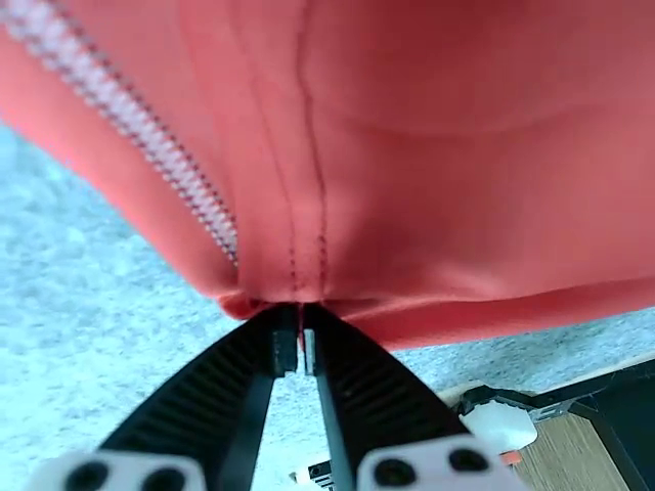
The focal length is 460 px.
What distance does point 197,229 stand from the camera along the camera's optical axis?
0.097 meters

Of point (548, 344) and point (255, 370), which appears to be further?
point (548, 344)

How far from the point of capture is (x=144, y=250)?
0.103m

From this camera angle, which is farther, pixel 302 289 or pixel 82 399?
pixel 82 399

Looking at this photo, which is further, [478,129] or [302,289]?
[302,289]

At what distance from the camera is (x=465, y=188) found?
0.106 metres

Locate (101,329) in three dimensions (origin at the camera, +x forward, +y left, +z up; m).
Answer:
(0.120, 0.055, -0.023)

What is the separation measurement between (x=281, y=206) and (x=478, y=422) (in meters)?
0.194

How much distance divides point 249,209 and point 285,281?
2.5 centimetres

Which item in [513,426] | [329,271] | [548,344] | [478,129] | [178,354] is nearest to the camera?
[478,129]

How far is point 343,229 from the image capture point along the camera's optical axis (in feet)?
0.351

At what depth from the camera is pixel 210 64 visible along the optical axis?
7.3 cm

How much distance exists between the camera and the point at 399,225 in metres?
0.110

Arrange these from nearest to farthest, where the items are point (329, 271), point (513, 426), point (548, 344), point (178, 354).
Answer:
point (329, 271)
point (178, 354)
point (548, 344)
point (513, 426)

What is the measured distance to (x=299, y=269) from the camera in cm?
11.3

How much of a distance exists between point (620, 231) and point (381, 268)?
0.227ft

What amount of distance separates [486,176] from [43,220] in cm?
9.2

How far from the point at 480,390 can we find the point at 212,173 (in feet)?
0.649

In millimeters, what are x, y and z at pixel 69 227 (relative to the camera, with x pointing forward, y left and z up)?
(93, 49, 2)

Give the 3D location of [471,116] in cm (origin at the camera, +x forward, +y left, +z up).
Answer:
(9.1, -3.0, 2.4)

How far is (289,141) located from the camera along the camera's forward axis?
86mm

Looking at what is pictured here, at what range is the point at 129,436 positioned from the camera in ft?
0.270

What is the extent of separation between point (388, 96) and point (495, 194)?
0.042m
